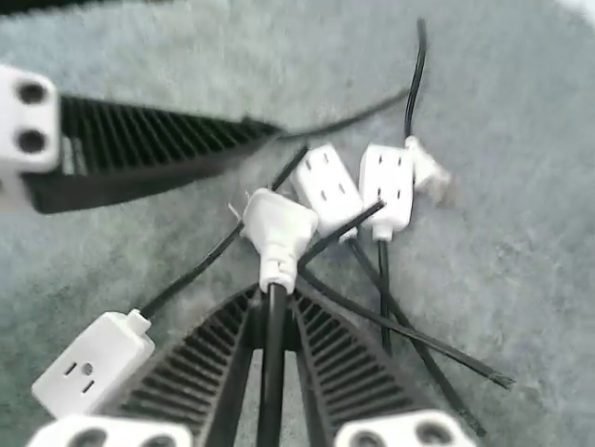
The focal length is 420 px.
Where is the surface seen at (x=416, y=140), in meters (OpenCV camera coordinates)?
(0.074, -0.057, 0.283)

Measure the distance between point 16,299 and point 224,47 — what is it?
208 millimetres

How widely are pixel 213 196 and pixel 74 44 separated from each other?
0.15 metres

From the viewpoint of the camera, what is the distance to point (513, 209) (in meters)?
0.27

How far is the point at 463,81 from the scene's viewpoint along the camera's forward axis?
12.35 inches

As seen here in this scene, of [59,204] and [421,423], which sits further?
[59,204]

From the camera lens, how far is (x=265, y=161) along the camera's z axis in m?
0.27

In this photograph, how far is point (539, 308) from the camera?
0.25 metres

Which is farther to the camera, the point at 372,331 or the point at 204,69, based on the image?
the point at 204,69

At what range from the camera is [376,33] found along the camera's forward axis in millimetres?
324

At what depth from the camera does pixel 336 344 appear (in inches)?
4.02

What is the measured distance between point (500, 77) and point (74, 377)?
1.102ft

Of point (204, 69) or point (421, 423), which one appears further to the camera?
point (204, 69)

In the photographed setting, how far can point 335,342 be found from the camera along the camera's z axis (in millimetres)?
103

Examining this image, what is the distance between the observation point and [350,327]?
108mm

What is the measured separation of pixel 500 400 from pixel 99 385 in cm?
20.5

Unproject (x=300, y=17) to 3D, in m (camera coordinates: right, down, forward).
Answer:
(-0.004, -0.159, 0.323)

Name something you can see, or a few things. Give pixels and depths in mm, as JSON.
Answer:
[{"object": "small loose plug", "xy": [428, 171], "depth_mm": 265}, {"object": "white two-prong plug", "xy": [277, 228], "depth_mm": 145}]
